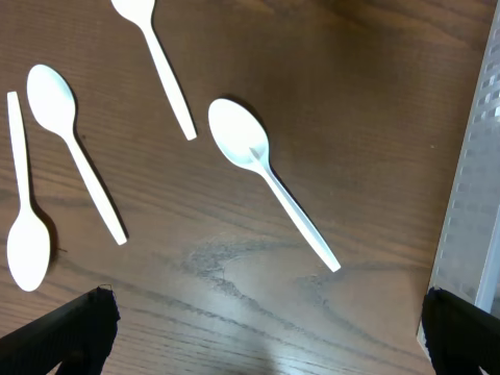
Along the gripper's pointing direction, the white plastic spoon at <28, 241> lies ahead of the fingertips by 16.2 centimetres.
For alignment with the white plastic spoon at <28, 241>, the direction of travel is left.
